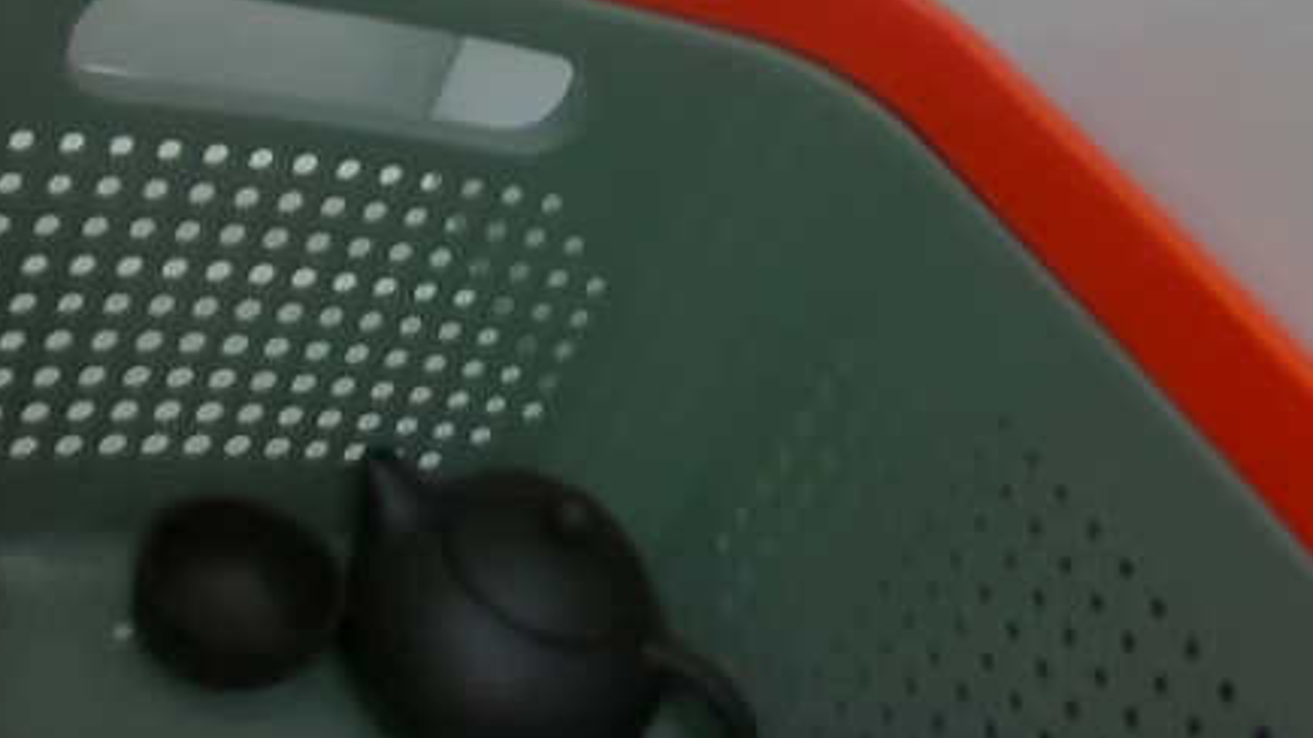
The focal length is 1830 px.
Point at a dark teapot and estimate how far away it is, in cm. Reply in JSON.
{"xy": [512, 648], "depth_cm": 39.9}
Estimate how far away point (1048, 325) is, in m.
0.369
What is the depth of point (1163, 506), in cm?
34.3
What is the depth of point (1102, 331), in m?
0.359
